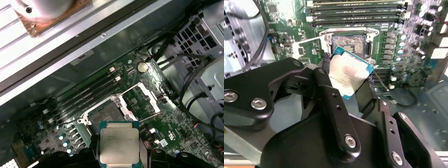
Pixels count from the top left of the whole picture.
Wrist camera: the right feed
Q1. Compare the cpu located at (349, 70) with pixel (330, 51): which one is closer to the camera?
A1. cpu located at (349, 70)

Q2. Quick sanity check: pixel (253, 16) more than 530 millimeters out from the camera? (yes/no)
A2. No

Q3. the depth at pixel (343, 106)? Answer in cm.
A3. 8.0

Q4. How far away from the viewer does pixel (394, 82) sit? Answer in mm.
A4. 277

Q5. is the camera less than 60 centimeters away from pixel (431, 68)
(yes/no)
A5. Yes

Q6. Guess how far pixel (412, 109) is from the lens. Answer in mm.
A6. 250

